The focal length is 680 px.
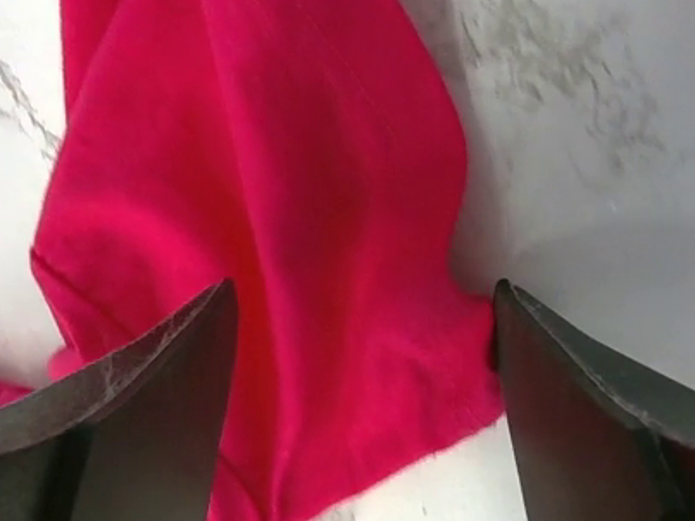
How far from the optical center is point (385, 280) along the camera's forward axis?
15.5 centimetres

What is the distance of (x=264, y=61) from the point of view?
0.477 ft

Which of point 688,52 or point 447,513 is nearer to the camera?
point 688,52

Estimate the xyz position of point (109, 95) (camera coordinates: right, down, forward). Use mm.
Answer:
(-63, -44, 179)

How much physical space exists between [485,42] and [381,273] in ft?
0.18

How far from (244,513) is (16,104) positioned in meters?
0.16

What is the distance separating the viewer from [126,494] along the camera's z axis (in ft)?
0.28

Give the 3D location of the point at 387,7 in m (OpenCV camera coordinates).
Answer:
(0.008, -0.052, 0.136)

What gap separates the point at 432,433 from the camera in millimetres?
168

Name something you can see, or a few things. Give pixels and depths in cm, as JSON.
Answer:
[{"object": "red cloth", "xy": [275, 190], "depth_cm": 15.6}]

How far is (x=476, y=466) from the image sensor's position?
0.572 feet

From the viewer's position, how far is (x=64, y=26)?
18.4 cm

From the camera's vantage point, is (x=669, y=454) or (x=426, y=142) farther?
(x=426, y=142)

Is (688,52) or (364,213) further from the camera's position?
(364,213)

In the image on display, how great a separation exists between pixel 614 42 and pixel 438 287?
0.06m

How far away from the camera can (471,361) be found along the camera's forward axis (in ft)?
0.51

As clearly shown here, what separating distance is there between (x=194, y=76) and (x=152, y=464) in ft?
0.35

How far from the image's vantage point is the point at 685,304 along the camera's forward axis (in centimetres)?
13.0
